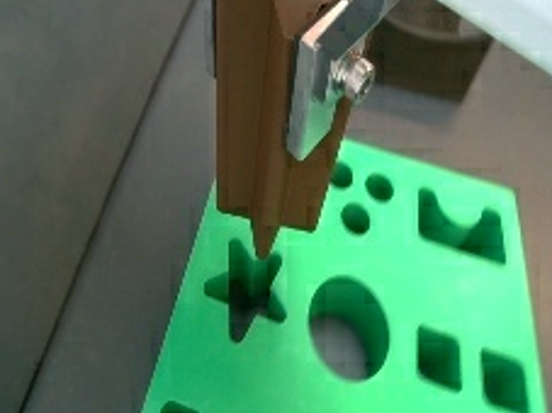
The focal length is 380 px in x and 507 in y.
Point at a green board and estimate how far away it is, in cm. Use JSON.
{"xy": [392, 338], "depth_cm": 24.2}
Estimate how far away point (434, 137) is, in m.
0.389
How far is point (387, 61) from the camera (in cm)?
40.5
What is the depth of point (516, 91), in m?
0.422
